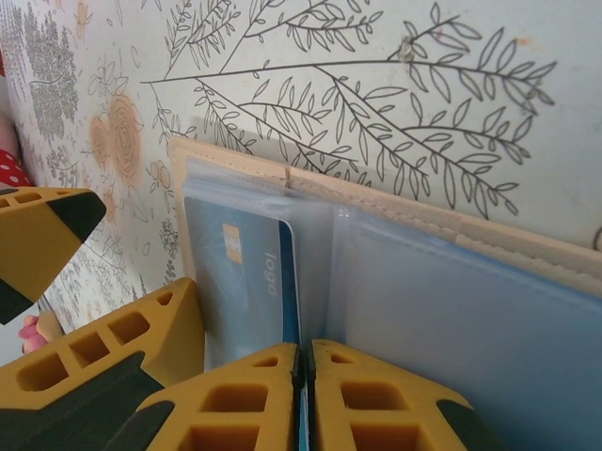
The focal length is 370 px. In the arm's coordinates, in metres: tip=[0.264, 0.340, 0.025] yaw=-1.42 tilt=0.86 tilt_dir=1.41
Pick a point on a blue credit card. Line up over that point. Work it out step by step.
Blue credit card: pixel (243, 249)
Where the gripper would land: (333, 344)
Error right in the image: about -0.025 m
Error up in the image: about 0.024 m
Image right, in the arm's axes = (cos(yaw), sin(yaw)) = (cos(-1.42), sin(-1.42)) = (0.150, -0.989)
Image up, in the arm's axes = (-sin(yaw), cos(yaw)) = (0.989, 0.150)
Move = error right * image right + error up * image up = -0.025 * (0.150, -0.989) + 0.024 * (0.989, 0.150) = (0.020, 0.028) m
New position = tip + move = (0.264, 0.340) + (0.020, 0.028) = (0.284, 0.368) m
Distance to move = sqrt(0.020^2 + 0.028^2) = 0.034 m
Lined up already (within 0.02 m)? 0.034 >= 0.02, so no
